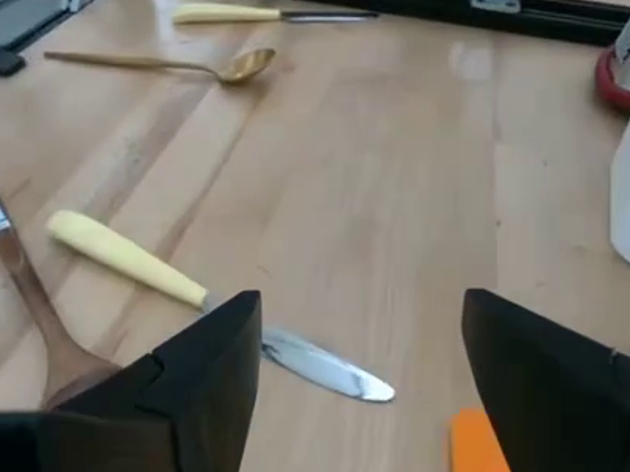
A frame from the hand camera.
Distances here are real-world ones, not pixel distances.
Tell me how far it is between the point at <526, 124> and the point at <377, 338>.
The distance is about 24.9 cm.
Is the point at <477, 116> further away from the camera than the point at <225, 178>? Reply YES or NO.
YES
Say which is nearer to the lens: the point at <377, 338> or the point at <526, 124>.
Pretty sure it's the point at <377, 338>.
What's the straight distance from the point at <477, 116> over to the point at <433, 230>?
~14.6 cm
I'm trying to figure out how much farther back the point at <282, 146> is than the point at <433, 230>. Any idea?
The point at <282, 146> is 5.2 cm farther back.
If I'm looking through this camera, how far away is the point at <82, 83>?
Somewhere near 41.7 cm.
